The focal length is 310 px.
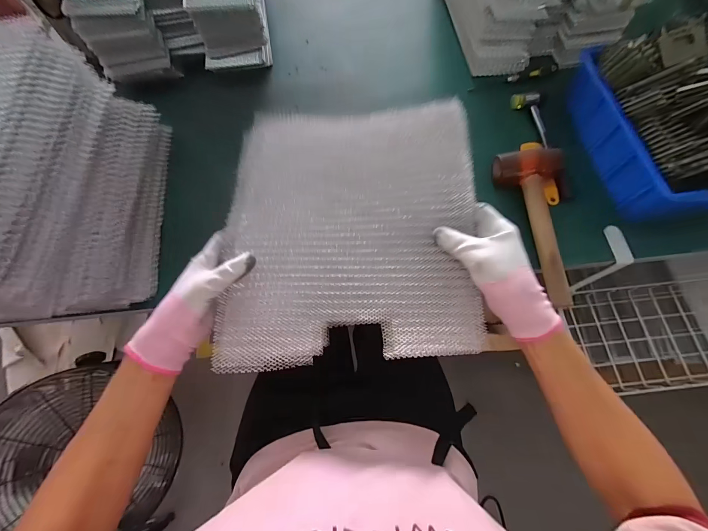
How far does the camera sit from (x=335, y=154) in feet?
1.316

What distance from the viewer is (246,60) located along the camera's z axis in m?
0.555

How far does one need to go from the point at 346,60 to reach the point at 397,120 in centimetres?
31.9

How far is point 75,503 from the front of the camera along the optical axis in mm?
267

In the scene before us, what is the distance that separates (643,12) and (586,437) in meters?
0.703

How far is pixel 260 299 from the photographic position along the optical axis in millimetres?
341

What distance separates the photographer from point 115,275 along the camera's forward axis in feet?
1.329

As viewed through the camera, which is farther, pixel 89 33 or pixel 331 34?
pixel 331 34

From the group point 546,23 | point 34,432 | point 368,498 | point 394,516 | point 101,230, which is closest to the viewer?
point 394,516

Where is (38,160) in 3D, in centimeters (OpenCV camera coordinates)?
(-33.5, -11.2, 33.1)

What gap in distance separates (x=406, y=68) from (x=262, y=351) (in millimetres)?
615

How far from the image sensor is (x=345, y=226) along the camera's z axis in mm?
371

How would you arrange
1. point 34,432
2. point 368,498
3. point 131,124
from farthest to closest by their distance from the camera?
point 34,432 → point 131,124 → point 368,498

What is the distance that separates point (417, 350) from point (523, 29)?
1.976 feet

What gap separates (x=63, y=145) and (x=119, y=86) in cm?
30.9

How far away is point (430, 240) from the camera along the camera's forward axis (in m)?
0.358

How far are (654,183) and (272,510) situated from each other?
0.582 metres

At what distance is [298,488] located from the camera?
0.255 metres

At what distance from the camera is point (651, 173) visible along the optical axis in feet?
1.389

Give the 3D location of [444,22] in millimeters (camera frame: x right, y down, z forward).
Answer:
(186, -497, 639)

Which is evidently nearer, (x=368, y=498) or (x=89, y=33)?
(x=368, y=498)

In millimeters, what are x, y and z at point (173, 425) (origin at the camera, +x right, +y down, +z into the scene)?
(-536, 474, 926)

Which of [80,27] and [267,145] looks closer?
[267,145]
